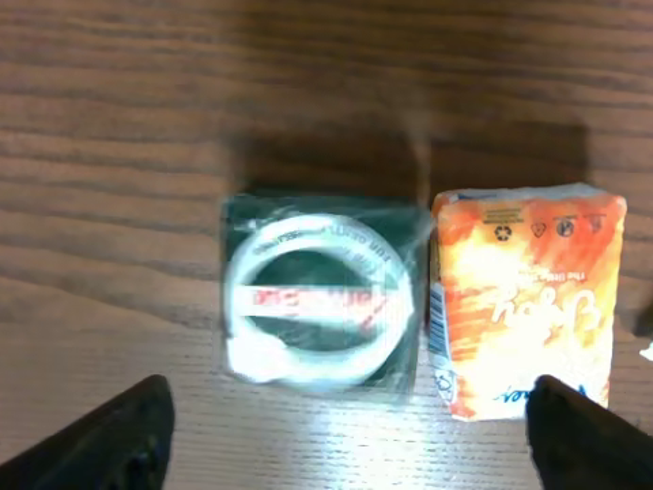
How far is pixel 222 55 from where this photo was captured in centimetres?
14.5

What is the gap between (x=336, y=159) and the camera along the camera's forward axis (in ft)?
0.495

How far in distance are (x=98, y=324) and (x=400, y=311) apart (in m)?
0.115

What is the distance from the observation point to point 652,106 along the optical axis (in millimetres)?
140

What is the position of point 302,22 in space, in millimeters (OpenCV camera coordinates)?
(-7, -71, 142)

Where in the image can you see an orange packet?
(525,316)

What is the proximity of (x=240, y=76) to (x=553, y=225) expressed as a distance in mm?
108

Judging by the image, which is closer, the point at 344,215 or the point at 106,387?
the point at 344,215

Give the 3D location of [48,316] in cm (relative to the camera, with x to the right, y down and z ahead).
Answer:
(-10.6, 2.7, 17.2)

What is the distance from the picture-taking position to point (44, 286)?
0.169 meters

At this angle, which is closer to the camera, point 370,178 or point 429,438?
point 370,178

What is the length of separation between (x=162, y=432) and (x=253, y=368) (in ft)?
0.166

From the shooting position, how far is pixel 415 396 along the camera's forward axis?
17.0 cm

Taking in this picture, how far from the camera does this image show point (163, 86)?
14.9cm

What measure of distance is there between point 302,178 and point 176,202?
1.80 inches

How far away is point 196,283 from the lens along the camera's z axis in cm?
16.5

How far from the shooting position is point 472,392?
140mm
